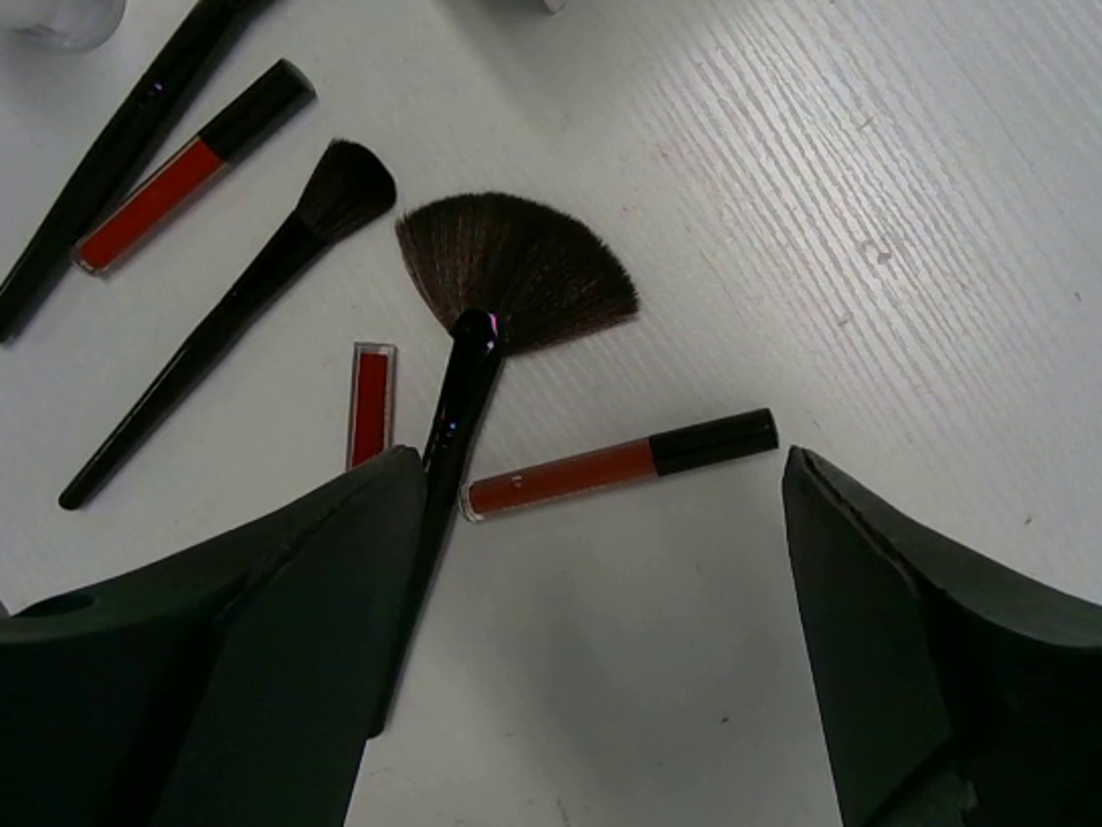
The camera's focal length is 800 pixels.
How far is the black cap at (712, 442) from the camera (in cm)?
24.7
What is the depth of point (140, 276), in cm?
27.9
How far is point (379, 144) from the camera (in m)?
0.26
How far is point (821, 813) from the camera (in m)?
0.25
